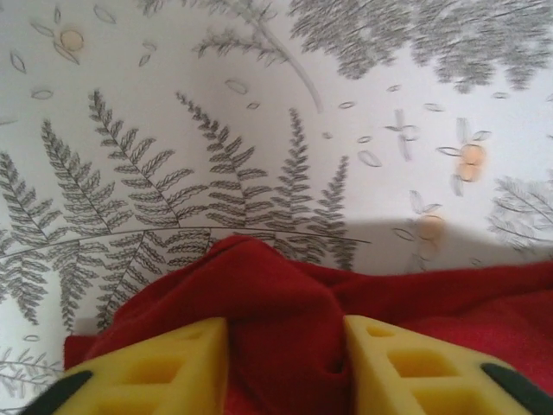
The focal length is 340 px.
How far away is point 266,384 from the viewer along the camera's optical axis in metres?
0.082

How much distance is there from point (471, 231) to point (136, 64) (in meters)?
0.153

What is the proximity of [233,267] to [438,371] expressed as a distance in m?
0.055

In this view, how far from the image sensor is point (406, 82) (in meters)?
0.139

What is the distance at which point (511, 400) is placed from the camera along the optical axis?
0.175 feet

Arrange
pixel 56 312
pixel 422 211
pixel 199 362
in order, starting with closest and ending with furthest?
pixel 199 362 < pixel 56 312 < pixel 422 211

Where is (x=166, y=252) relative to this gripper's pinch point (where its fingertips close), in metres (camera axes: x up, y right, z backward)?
(0.017, -0.045, -0.034)

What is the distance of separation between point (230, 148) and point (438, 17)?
0.102 meters

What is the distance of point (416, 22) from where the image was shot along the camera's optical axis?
0.450ft

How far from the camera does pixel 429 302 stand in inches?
5.40

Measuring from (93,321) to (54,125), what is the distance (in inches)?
2.86

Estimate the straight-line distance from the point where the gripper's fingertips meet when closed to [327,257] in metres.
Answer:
0.051

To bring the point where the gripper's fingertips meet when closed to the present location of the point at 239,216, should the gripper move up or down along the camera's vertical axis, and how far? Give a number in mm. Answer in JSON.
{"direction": "up", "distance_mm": 31}

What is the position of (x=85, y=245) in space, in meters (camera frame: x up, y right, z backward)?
(-0.014, -0.071, -0.123)

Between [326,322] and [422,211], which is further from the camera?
[422,211]

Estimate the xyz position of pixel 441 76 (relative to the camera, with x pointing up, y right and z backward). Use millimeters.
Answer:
(56, 69, -141)

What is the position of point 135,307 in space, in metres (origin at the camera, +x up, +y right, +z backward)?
(-0.035, -0.051, -0.118)

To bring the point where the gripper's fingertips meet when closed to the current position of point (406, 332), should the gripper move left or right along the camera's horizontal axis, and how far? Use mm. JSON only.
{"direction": "right", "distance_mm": 28}

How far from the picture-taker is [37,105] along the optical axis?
4.58 inches

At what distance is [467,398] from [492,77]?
13.9 cm

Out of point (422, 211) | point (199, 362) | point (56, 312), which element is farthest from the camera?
point (422, 211)

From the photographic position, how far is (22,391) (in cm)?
12.3

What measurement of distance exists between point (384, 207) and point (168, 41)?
0.106m

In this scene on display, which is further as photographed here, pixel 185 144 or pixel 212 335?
pixel 185 144

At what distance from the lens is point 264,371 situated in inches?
3.25

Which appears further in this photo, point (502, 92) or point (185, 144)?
point (502, 92)

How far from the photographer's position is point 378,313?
5.22 inches
